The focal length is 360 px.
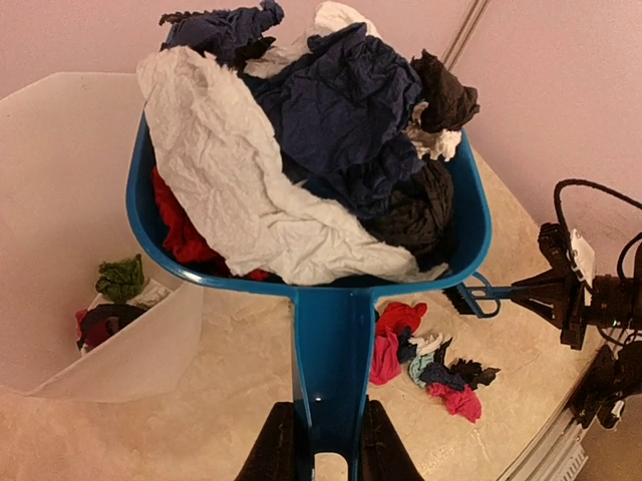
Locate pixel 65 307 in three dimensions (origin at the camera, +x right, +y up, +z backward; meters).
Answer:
(-0.297, -0.076, -0.331)

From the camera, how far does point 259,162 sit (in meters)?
0.079

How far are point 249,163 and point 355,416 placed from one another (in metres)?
0.067

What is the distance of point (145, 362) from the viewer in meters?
0.193

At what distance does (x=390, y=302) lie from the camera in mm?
489

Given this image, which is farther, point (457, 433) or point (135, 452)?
point (457, 433)

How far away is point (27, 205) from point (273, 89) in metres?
0.285

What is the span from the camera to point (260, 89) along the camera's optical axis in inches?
3.69

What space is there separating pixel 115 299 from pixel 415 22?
73.6 cm

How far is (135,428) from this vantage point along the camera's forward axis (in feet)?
1.067

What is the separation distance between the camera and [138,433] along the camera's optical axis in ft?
1.059

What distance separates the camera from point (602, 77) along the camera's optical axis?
0.487 metres

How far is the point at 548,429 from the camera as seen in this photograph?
434 mm

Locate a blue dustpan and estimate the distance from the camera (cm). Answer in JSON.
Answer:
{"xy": [326, 331], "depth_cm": 8.8}

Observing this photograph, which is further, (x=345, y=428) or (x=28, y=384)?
(x=28, y=384)

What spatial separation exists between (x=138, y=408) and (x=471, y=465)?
432 mm

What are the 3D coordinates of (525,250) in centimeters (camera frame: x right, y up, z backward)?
(40.4, -1.8, -62.7)

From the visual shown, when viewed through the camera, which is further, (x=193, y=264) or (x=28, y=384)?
(x=28, y=384)
